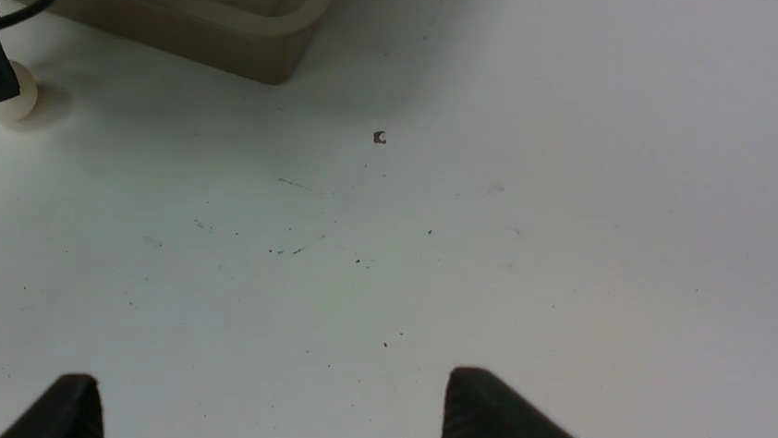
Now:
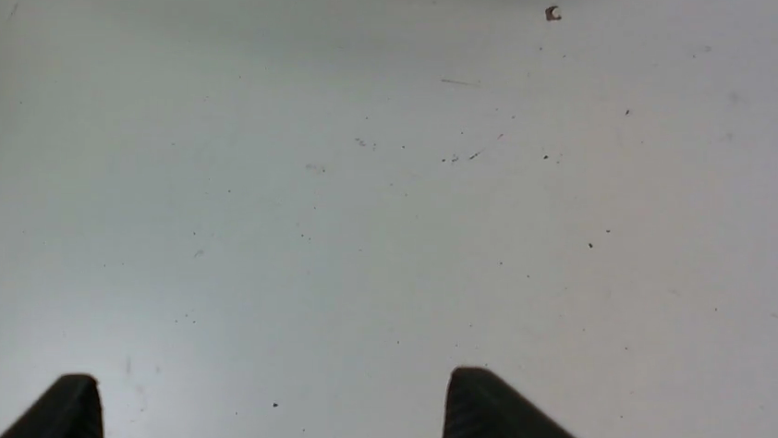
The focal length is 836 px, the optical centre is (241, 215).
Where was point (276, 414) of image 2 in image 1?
out of view
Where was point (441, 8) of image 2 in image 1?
[285, 116]
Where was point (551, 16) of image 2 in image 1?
[378, 139]
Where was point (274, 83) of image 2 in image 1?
[125, 159]
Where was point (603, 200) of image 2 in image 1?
[402, 305]
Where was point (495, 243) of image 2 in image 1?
[306, 332]
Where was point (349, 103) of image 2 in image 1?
[192, 187]
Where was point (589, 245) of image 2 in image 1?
[386, 343]
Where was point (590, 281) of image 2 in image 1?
[383, 376]
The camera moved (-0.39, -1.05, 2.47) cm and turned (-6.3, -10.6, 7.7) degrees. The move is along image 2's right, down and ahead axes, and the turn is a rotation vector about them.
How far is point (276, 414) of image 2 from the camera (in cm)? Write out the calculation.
Match in image 1: out of view, so can't triangulate
Depth by eye ≈ 42.9 cm
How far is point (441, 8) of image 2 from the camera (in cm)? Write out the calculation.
Match in image 1: (285, 116)
Lens distortion: small
With the camera's turn undone = (285, 116) rotated by (6.3, 10.6, -7.7) degrees = (425, 1)
Disparity in x = 425 - 441 = -16 px
Pixels from centre = 425 - 241 = 184 px
Depth = (focal length × move right - pixels from centre × move ahead) / disparity = (836 × (-0.39) - 184 × 2.47) / (-16) = (-326.04 - 454.48) / (-16) = -780.52 / (-16) = 48.8 cm
